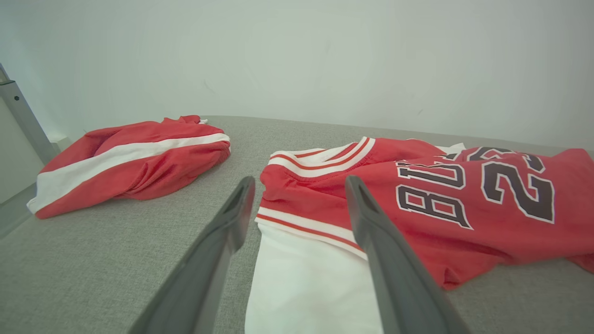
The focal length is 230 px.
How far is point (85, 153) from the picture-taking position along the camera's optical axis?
10.81 inches

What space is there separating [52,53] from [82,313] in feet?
2.803

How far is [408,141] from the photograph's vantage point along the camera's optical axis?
0.924 feet

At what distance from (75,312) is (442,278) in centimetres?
28.8

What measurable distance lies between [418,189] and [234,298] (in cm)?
18.8

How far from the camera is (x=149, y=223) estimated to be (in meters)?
0.230

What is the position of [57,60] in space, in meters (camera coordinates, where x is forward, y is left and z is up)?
(0.622, 0.711, 0.347)

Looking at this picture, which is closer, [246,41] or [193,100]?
[246,41]

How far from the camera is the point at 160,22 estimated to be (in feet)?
1.802

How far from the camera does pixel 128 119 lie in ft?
2.305

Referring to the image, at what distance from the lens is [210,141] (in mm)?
296

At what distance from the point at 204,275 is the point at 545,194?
0.302 metres

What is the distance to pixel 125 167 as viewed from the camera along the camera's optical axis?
243mm

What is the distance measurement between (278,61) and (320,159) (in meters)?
0.433

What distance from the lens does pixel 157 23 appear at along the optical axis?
0.551 meters

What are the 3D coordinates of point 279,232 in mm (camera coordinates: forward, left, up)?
(215, 16, -53)

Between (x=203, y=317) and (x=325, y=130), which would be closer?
(x=203, y=317)

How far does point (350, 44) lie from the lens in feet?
1.752

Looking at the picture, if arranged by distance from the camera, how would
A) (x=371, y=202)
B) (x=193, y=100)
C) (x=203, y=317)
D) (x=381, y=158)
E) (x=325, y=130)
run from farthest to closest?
(x=193, y=100), (x=325, y=130), (x=381, y=158), (x=371, y=202), (x=203, y=317)

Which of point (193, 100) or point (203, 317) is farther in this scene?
point (193, 100)

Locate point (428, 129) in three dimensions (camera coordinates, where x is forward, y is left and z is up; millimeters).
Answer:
(622, -367, 133)

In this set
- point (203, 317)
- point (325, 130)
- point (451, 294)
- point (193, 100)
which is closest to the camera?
point (203, 317)

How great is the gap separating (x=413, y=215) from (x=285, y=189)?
12.1 cm
